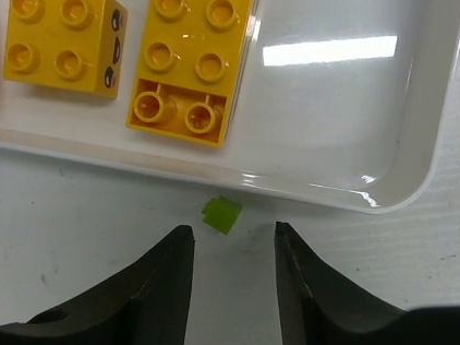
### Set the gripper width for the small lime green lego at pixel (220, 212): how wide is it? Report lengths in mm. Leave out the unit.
13

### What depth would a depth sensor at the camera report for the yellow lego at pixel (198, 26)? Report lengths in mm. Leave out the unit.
131

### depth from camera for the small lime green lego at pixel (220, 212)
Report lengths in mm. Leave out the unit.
157

